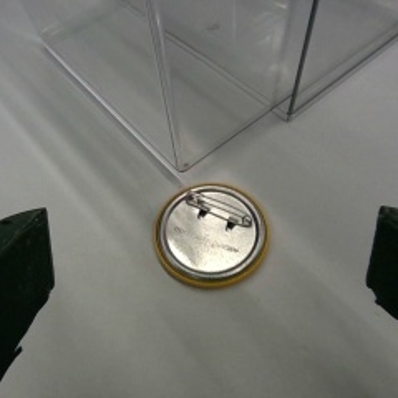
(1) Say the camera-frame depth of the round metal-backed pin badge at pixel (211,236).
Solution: 0.140 m
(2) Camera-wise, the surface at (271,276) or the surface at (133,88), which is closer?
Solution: the surface at (271,276)
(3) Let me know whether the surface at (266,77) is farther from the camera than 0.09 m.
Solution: yep
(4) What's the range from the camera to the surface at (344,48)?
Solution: 0.194 m
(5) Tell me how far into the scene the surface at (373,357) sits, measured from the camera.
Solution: 0.118 m
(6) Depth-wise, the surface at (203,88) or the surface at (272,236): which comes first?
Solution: the surface at (272,236)
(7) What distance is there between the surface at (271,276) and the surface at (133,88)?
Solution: 0.121 m
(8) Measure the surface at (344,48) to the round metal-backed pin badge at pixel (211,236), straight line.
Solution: 0.130 m
